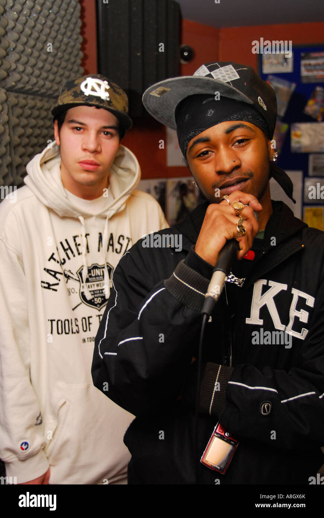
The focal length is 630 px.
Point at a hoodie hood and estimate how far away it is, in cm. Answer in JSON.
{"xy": [56, 189], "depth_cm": 144.5}
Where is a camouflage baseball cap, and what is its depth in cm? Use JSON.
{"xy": [95, 97], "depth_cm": 145.0}
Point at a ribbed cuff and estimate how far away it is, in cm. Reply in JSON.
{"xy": [214, 389], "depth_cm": 102.5}
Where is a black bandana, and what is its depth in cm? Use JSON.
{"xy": [219, 113], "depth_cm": 114.2}
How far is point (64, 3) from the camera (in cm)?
172.1
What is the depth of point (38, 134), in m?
1.692
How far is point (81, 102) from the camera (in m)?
1.443
